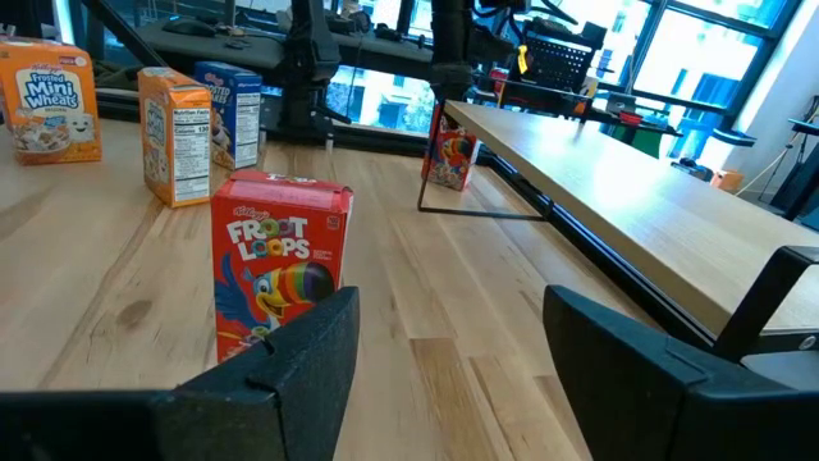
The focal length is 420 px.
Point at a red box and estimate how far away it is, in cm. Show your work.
Location: (279, 215)
Edges: (214, 266), (341, 266)
Size in the image = 341 - 214 = 127 px
Real size: about 7.2 cm
Depth = focal length * real size / size in the image = 420 * 7.2 / 127 = 23.8 cm
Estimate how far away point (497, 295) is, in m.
0.417
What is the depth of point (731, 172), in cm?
419.6
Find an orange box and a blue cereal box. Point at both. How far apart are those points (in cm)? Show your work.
Orange box: at (174, 100), depth: about 38.2 cm
Blue cereal box: at (234, 83), depth: about 50.0 cm
Offset in the image plane: about 5.7 cm
Depth offset = 50.0 - 38.2 = 11.8 cm
Distance = sqrt(offset in the image plane^2 + depth offset^2) = sqrt(5.7^2 + 11.8^2) = 13.1 cm
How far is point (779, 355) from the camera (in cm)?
16.0
